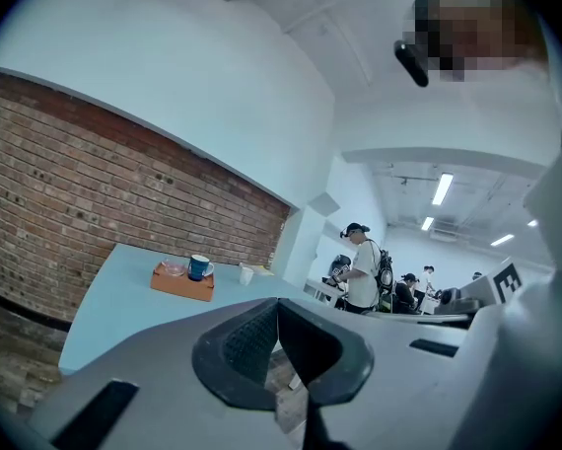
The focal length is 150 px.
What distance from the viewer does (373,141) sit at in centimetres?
117.5

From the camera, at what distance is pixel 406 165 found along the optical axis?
206.2 cm

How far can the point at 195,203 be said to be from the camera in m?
0.88

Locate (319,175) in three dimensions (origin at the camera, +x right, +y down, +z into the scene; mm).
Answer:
(371, -474, 1360)

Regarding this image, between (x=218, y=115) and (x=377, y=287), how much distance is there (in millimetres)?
1958

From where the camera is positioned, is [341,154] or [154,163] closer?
[154,163]

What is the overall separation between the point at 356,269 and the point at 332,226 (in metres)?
0.70

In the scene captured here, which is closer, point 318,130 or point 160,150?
point 160,150

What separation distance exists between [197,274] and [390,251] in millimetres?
5430

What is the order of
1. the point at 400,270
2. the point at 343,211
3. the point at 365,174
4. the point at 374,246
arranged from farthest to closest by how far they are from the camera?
the point at 400,270
the point at 365,174
the point at 343,211
the point at 374,246

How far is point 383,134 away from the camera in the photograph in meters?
1.12

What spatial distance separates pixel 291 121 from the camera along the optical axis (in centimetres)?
114.2

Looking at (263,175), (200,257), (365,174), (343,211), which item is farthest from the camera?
(365,174)

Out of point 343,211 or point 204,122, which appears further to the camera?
point 343,211

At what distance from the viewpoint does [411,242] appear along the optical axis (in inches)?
152.43

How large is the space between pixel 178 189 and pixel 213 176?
0.25 m

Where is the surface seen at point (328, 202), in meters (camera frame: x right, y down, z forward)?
(0.466, -0.217, 1.413)

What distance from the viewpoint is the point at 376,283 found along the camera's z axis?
4.317ft

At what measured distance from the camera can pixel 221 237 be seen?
1.04 meters

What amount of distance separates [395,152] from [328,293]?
1491 millimetres

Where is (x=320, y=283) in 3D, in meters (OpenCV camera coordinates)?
(0.458, 0.667, 1.602)

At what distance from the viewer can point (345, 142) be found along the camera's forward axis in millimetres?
1373

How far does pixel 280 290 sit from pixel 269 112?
4.304 ft
